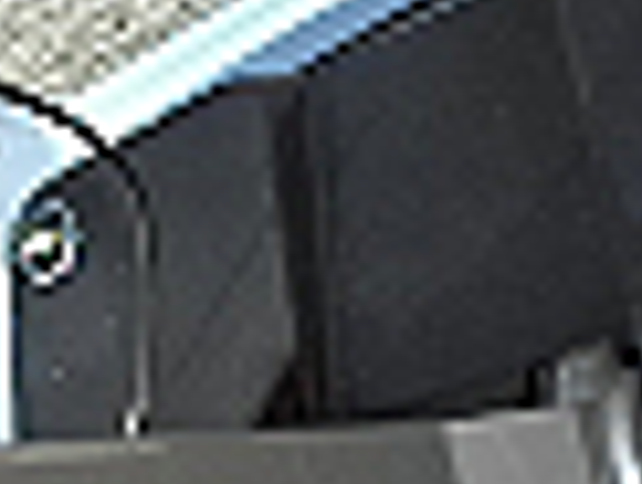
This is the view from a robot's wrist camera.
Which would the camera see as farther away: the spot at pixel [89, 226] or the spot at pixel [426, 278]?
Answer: the spot at pixel [89, 226]
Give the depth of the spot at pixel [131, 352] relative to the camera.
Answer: 581mm
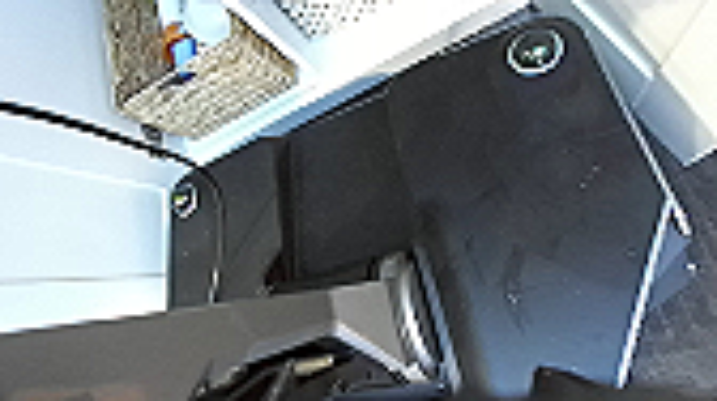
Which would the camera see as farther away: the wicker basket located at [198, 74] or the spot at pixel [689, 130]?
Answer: the wicker basket located at [198, 74]
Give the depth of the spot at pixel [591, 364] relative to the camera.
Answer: 333mm
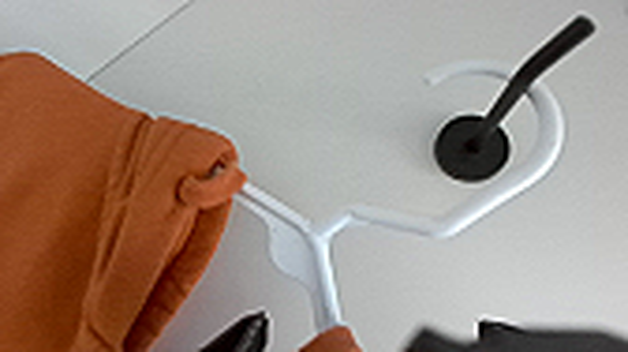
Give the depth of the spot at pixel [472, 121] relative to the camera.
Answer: 217mm
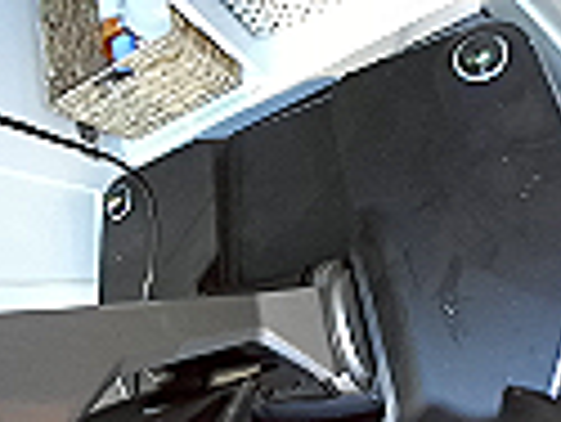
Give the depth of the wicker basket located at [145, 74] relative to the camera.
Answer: 712mm
